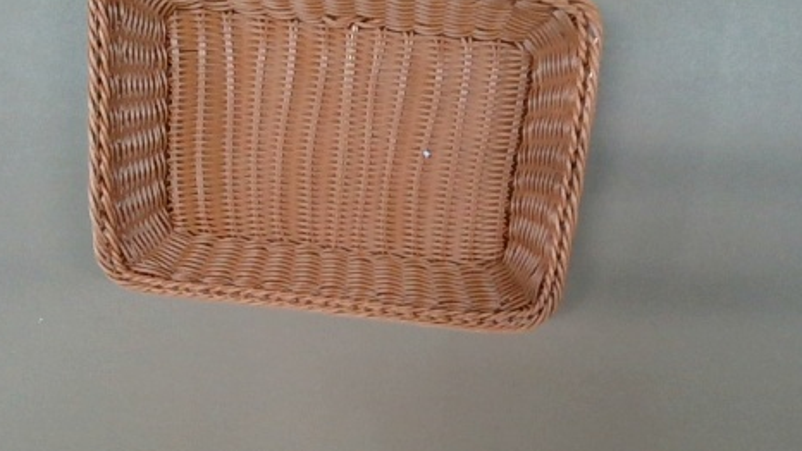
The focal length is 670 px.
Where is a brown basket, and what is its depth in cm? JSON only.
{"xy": [341, 135], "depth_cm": 51.9}
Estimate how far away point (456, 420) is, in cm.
58.5
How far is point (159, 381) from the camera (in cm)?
57.6
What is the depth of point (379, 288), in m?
0.514
